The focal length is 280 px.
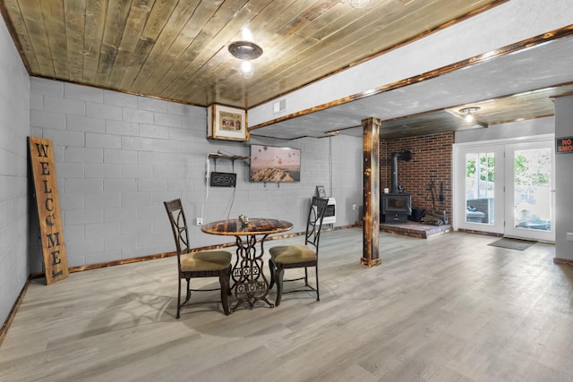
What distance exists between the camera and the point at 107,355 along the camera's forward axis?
1.91 m

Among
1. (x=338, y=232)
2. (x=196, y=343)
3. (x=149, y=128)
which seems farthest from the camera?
(x=338, y=232)

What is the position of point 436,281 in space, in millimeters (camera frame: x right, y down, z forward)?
(1788, 1078, 3324)

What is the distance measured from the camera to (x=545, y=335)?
2127mm

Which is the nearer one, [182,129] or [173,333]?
[173,333]

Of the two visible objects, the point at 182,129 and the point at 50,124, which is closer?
the point at 50,124

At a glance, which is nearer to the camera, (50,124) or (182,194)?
(50,124)

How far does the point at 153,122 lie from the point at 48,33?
183 centimetres

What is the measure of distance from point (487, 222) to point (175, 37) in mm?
6932

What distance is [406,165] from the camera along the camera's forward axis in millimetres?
7660

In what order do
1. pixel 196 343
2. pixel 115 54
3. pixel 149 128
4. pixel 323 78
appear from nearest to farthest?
pixel 196 343
pixel 115 54
pixel 323 78
pixel 149 128

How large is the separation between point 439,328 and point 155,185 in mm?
4056

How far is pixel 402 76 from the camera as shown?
2617 millimetres

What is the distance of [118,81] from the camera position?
3674 mm

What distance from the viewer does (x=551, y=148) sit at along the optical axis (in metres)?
5.27

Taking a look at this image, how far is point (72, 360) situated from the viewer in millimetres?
1854

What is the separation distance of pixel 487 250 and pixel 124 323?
5.48 metres

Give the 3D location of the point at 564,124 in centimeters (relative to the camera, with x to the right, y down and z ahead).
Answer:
(398, -95, 399)

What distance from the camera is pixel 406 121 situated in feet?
18.3

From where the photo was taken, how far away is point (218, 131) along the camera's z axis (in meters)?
4.67

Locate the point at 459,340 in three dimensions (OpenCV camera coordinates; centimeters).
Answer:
(129, 111, 207)

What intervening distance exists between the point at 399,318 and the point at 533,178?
16.9ft

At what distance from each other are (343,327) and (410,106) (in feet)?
8.80
